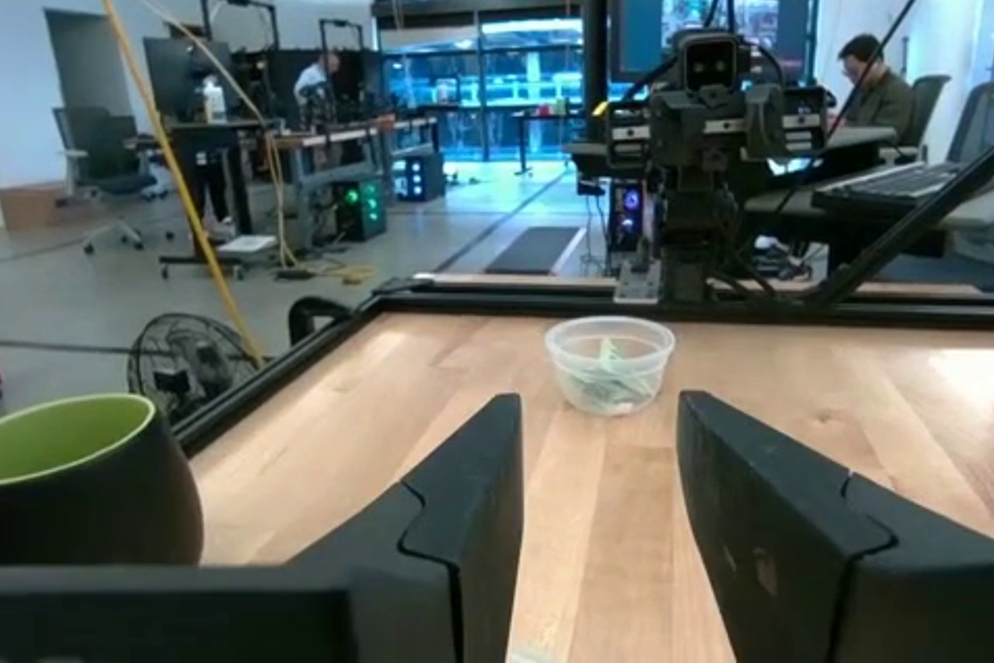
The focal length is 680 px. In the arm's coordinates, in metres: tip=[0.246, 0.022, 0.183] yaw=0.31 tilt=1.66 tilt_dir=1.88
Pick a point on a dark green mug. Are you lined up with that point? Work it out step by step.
Dark green mug: at (63, 489)
Going straight down, the gripper lands: below the image
Error right in the image ≈ -0.212 m
Error up in the image ≈ 0.149 m
Image right, in the arm's axes = (cos(yaw), sin(yaw)) = (cos(0.31), sin(0.31)) = (0.952, 0.305)
Image up, in the arm's axes = (-sin(yaw), cos(yaw)) = (-0.305, 0.952)
Move = error right × image right + error up × image up = -0.212 × (0.952, 0.305) + 0.149 × (-0.305, 0.952) = (-0.247, 0.077) m
Goal = tip + move = (0.246, 0.022) + (-0.247, 0.077) = (-0.001, 0.099) m
Distance to move = √((-0.247)² + 0.077²) = 0.259 m
Lined up (within 0.02 m)? 0.259 ≥ 0.02, so no
